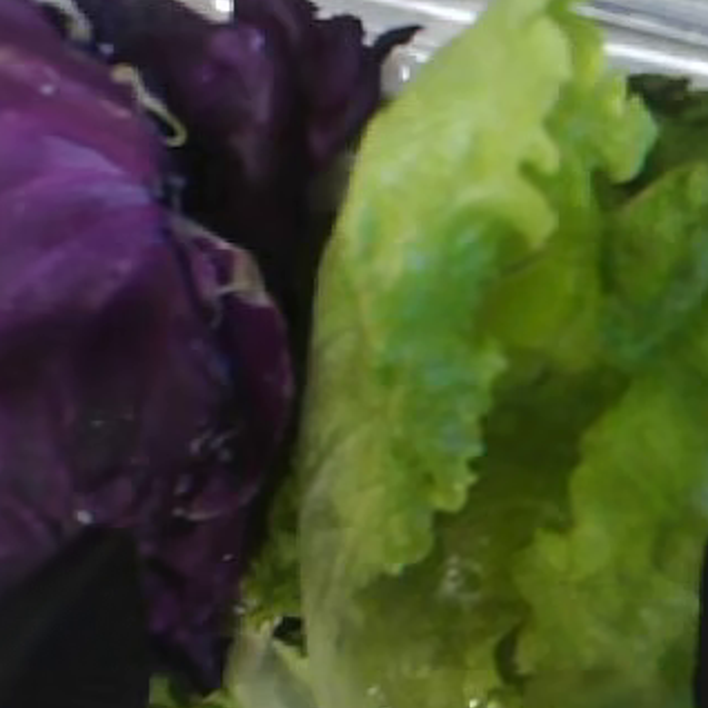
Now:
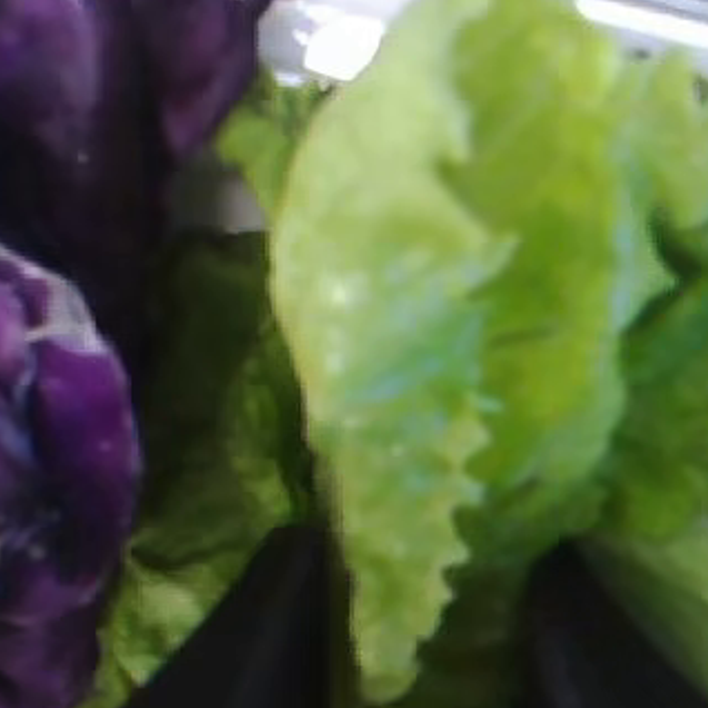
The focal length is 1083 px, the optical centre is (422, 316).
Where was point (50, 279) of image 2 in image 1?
[235, 250]
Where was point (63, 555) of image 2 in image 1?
[239, 460]
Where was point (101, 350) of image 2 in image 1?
[268, 303]
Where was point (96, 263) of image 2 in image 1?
[266, 244]
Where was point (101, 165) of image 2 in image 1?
[270, 171]
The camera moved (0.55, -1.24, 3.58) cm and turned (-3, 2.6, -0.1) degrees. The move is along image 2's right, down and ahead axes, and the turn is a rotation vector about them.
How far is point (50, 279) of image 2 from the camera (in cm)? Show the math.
Match in image 1: (235, 250)
Lens distortion: small
Corrected for the turn = (235, 250) rotated by (3, -2.6, 0.1) degrees = (183, 192)
Disparity in x = 183 - 50 = 133 px
Pixels from centre = 183 - 422 = -239 px
Depth = (focal length * move right - pixels from centre * move ahead) / disparity = (1083 * 0.55 - (-239) * 3.58) / 133 = (595.65 - (-855.62)) / 133 = 1451.27 / 133 = 10.9 cm
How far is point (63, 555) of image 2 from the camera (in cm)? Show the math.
Match in image 1: (239, 460)
Lens distortion: small
Corrected for the turn = (239, 460) rotated by (3, -2.6, 0.1) degrees = (189, 403)
Disparity in y = 403 - 555 = -152 px
Pixels from centre = 403 - 316 = 87 px
Depth = (focal length * move down - pixels from centre * move ahead) / disparity = (1083 * (-1.24) - 87 * 3.58) / (-152) = (-1342.92 - 311.46) / (-152) = -1654.38 / (-152) = 10.9 cm
